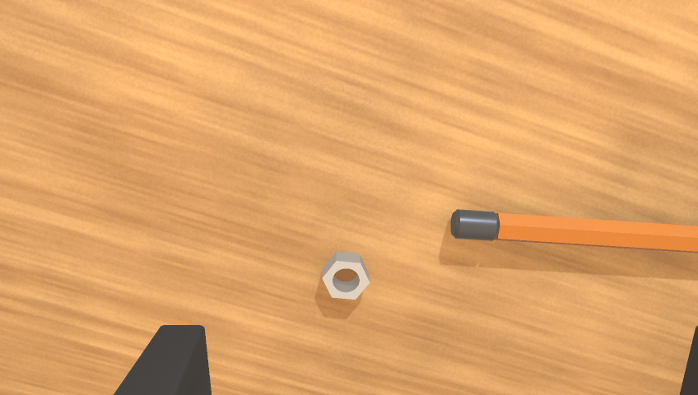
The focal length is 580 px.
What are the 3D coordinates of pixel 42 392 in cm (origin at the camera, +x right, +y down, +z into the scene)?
(-10.5, 6.7, 19.9)

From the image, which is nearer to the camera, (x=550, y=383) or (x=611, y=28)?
(x=611, y=28)

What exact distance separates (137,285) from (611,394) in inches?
6.57

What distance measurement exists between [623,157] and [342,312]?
0.099 meters

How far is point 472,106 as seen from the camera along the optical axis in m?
0.167

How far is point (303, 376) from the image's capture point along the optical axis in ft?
0.654

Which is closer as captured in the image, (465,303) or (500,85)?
(500,85)

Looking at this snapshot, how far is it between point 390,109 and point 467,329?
79 millimetres

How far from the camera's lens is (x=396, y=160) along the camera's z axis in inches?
6.79

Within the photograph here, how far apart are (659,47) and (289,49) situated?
10.3 centimetres

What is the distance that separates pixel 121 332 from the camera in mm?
191

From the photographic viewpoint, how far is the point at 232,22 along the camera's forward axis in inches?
6.20

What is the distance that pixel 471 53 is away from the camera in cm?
16.2

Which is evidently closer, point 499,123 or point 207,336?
point 499,123

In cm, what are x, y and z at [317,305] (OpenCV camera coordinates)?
(-1.0, 3.5, 18.9)

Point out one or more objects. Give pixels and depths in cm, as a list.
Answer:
- nut (346, 287): 18.3 cm
- pencil (573, 231): 17.3 cm

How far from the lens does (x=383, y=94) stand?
0.165m

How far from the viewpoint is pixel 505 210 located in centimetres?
17.9
